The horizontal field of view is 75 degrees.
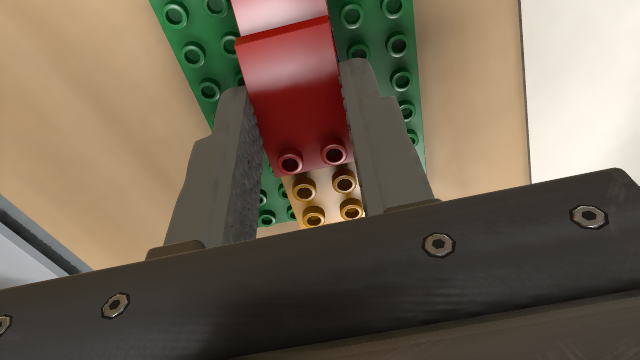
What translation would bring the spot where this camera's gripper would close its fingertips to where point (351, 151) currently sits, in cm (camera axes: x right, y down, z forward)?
(1.9, 1.9, 0.1)

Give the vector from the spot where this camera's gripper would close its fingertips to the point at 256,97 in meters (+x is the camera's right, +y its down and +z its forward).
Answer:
(-0.014, 0.002, -0.009)

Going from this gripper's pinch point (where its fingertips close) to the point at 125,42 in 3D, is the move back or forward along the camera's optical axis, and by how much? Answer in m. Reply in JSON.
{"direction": "forward", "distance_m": 0.020}

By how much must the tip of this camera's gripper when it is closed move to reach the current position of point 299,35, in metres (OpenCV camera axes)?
(0.001, -0.017, -0.016)

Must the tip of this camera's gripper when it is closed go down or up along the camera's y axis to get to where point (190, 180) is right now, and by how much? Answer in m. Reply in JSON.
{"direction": "down", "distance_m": 0.030}

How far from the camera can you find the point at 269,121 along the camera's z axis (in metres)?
0.144

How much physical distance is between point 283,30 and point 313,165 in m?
0.048

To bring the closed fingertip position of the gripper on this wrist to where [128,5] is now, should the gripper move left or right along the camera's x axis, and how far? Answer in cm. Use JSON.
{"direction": "left", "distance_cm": 6.6}

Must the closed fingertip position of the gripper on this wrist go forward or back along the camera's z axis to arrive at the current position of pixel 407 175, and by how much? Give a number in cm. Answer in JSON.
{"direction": "back", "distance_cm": 5.9}

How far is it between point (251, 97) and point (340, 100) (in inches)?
1.18

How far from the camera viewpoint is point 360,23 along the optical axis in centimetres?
15.9

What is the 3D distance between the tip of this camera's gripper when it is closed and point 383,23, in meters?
0.048

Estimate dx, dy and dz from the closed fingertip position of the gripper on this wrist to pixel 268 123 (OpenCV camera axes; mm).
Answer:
(-10, 10, -6)

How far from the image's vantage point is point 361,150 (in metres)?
0.102

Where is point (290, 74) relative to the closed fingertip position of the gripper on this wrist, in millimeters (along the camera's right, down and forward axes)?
(-2, -5, -11)

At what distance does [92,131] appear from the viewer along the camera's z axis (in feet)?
0.642

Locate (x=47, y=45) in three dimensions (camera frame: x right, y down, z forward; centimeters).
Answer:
(-11.0, -5.4, 16.8)

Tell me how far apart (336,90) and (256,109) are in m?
0.028

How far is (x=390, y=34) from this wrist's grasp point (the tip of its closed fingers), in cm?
4.8

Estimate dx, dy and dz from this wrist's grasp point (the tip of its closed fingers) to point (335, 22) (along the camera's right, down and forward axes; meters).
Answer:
(0.013, -0.032, 0.013)
